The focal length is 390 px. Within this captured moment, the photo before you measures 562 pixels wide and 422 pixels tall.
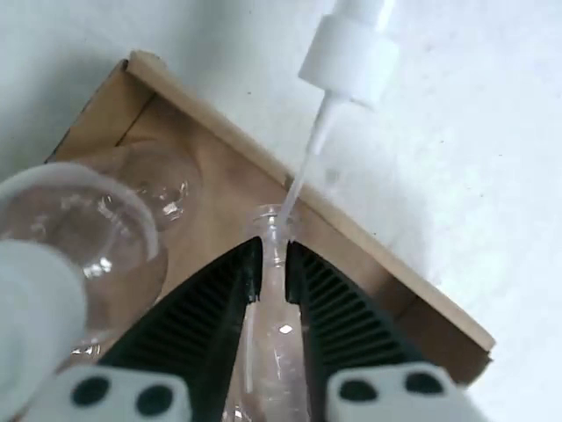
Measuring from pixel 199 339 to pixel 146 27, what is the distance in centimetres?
13.7

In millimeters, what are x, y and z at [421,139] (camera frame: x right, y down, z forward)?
(64, -34, 189)

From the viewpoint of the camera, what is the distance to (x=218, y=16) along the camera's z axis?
0.561 feet

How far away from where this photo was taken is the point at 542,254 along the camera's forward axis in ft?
0.675

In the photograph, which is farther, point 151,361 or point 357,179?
point 357,179

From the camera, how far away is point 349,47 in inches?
4.80

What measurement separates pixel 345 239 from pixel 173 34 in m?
0.121

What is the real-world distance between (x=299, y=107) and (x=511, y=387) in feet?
0.618

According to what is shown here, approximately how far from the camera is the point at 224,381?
101 mm

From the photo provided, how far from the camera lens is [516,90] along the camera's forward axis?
19.1 centimetres

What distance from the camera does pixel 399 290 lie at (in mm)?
203

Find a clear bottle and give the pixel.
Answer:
[274,227]

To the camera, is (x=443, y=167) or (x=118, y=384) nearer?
(x=118, y=384)

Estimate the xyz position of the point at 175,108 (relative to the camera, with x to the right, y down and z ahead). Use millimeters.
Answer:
(-50, -46, 176)

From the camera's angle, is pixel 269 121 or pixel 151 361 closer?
pixel 151 361

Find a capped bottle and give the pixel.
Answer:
(80,238)

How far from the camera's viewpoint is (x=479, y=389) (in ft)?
0.702

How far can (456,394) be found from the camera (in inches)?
2.96

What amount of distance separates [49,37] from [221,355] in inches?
5.96
